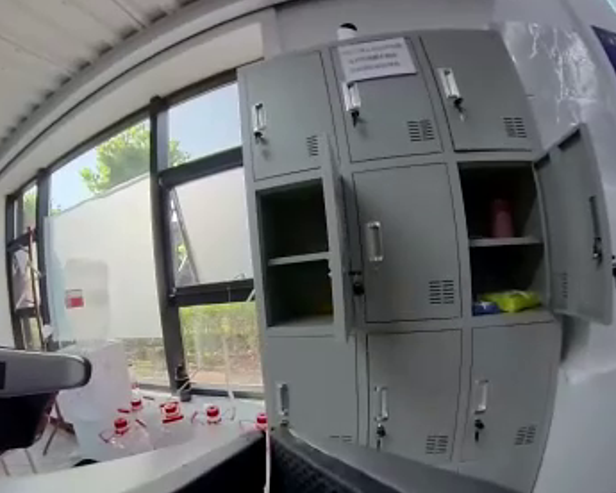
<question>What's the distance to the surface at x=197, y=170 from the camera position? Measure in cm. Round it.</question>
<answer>169cm</answer>
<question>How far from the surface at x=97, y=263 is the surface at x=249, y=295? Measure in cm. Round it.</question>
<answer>91cm</answer>
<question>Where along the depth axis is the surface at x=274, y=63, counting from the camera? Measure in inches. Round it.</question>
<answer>34in</answer>
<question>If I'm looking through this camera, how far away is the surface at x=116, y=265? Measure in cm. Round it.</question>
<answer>179cm</answer>
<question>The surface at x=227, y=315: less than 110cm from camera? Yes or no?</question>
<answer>no</answer>
